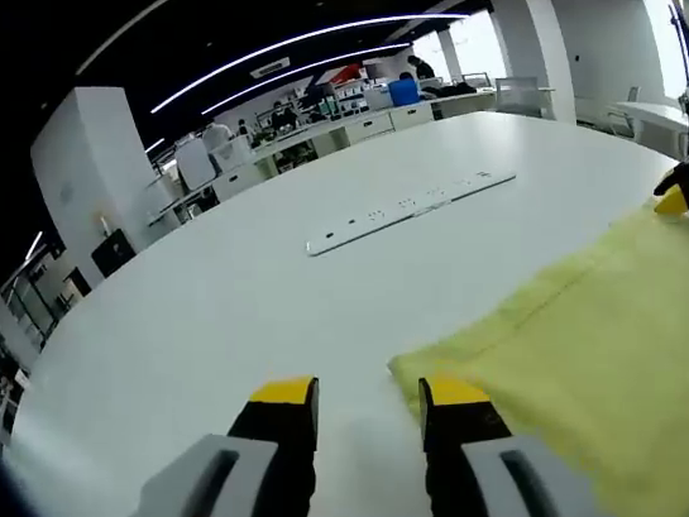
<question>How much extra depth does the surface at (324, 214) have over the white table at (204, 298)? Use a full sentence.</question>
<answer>The surface at (324, 214) sits deeper in the scene than the white table at (204, 298), by 0.084 metres.</answer>
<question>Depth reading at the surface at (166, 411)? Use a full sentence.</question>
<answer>The surface at (166, 411) has a depth from the camera of 0.171 metres.</answer>
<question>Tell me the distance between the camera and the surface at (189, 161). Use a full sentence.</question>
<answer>From where the picture was taken, the surface at (189, 161) is about 1.651 metres away.</answer>
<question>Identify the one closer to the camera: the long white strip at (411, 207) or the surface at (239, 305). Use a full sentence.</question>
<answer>Of the two, the long white strip at (411, 207) and the surface at (239, 305), the one nearest the camera is the surface at (239, 305).</answer>
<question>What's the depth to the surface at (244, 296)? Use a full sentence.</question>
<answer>Relative to the camera, the surface at (244, 296) sits at a depth of 0.284 metres.</answer>
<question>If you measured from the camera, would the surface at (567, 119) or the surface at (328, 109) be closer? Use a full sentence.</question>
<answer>Of the surface at (567, 119) and the surface at (328, 109), nearest the camera position is the surface at (567, 119).</answer>
